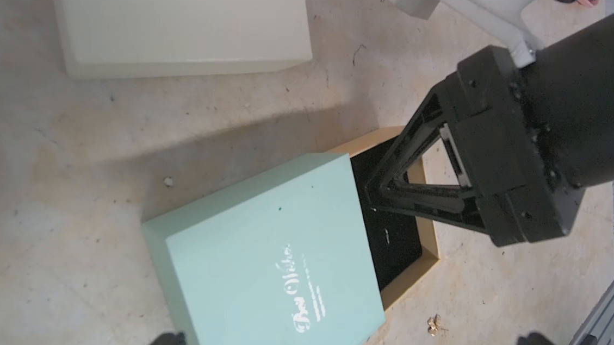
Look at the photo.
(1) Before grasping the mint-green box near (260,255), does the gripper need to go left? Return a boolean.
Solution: True
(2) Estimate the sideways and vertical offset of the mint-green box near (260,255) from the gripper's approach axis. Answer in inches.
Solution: left 1.3, down 0.8
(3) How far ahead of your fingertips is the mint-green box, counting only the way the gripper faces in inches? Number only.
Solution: 2.0
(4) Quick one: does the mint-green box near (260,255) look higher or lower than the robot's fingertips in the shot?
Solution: Higher
